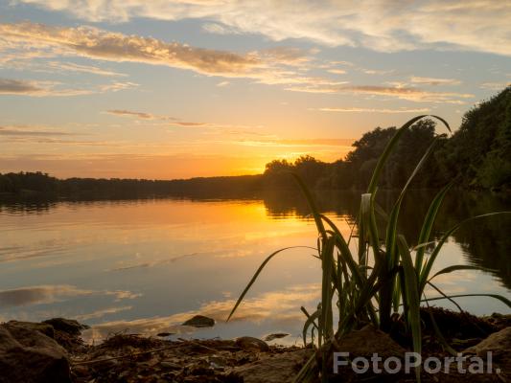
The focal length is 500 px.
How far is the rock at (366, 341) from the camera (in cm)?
250.2
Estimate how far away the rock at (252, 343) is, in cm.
471.9
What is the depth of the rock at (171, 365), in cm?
336.0
